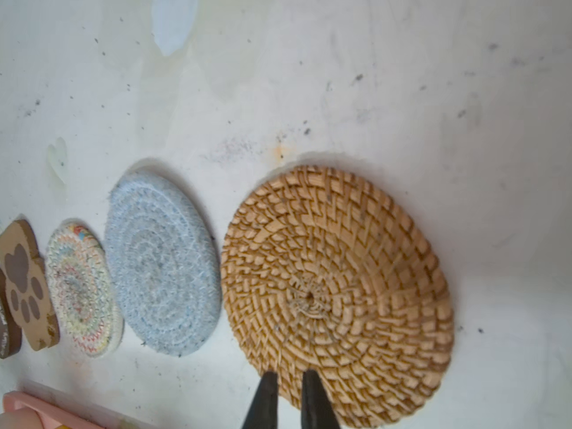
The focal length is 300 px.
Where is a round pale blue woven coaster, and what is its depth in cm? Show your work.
Location: (159, 246)
Endpoints: (142, 171), (183, 355)
Size in pixels = sqrt((183 - 142)**2 + (355 - 171)**2) = 189 px
Physical size ~ 10.5 cm
Distance from the camera = focal length * physical size / size in pixels = 300 * 10.5 / 189 = 16.7 cm
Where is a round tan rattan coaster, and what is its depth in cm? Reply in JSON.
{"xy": [336, 298], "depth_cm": 12.5}
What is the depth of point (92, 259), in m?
0.22
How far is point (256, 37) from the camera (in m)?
0.13
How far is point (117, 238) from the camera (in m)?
0.20
